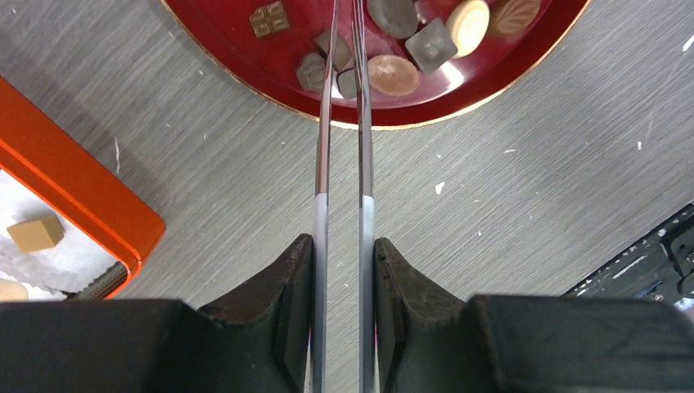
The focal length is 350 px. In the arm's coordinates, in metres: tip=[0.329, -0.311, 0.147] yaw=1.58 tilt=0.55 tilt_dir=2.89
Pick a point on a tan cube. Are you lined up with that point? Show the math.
Tan cube: at (37, 235)
Going straight down, the gripper lands at: (316, 166)
Error right in the image ≈ -0.190 m
Error up in the image ≈ -0.034 m
Image right, in the arm's axes = (cos(yaw), sin(yaw)) = (cos(1.58), sin(1.58)) = (-0.009, 1.000)
Image up, in the arm's axes = (-sin(yaw), cos(yaw)) = (-1.000, -0.009)
Move = error right × image right + error up × image up = -0.190 × (-0.009, 1.000) + (-0.034) × (-1.000, -0.009) = (0.036, -0.190) m
New position = tip + move = (0.329, -0.311) + (0.036, -0.190) = (0.365, -0.501) m
Distance to move = √(0.036² + (-0.190)²) = 0.193 m
Lined up (within 0.02 m)? 0.193 ≥ 0.02, so no
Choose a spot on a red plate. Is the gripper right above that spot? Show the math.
Red plate: at (261, 60)
Going straight down, the gripper lands at: (316, 166)
Error right in the image ≈ -0.034 m
Error up in the image ≈ 0.074 m
Image right, in the arm's axes = (cos(yaw), sin(yaw)) = (cos(1.58), sin(1.58)) = (-0.009, 1.000)
Image up, in the arm's axes = (-sin(yaw), cos(yaw)) = (-1.000, -0.009)
Move = error right × image right + error up × image up = -0.034 × (-0.009, 1.000) + 0.074 × (-1.000, -0.009) = (-0.074, -0.035) m
New position = tip + move = (0.329, -0.311) + (-0.074, -0.035) = (0.255, -0.346) m
Distance to move = √((-0.074)² + (-0.035)²) = 0.082 m
Lined up (within 0.02 m)? 0.082 ≥ 0.02, so no
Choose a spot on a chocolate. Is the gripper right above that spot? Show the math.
Chocolate: at (430, 45)
Going straight down, the gripper lands at: (316, 166)
Error right in the image ≈ 0.074 m
Error up in the image ≈ 0.084 m
Image right, in the arm's axes = (cos(yaw), sin(yaw)) = (cos(1.58), sin(1.58)) = (-0.009, 1.000)
Image up, in the arm's axes = (-sin(yaw), cos(yaw)) = (-1.000, -0.009)
Move = error right × image right + error up × image up = 0.074 × (-0.009, 1.000) + 0.084 × (-1.000, -0.009) = (-0.085, 0.073) m
New position = tip + move = (0.329, -0.311) + (-0.085, 0.073) = (0.244, -0.238) m
Distance to move = √((-0.085)² + 0.073²) = 0.112 m
Lined up (within 0.02 m)? 0.112 ≥ 0.02, so no
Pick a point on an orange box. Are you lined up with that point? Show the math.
Orange box: at (44, 159)
Going straight down, the gripper lands at: (316, 166)
Error right in the image ≈ -0.159 m
Error up in the image ≈ 0.021 m
Image right, in the arm's axes = (cos(yaw), sin(yaw)) = (cos(1.58), sin(1.58)) = (-0.009, 1.000)
Image up, in the arm's axes = (-sin(yaw), cos(yaw)) = (-1.000, -0.009)
Move = error right × image right + error up × image up = -0.159 × (-0.009, 1.000) + 0.021 × (-1.000, -0.009) = (-0.020, -0.159) m
New position = tip + move = (0.329, -0.311) + (-0.020, -0.159) = (0.309, -0.470) m
Distance to move = √((-0.020)² + (-0.159)²) = 0.160 m
Lined up (within 0.02 m)? 0.160 ≥ 0.02, so no
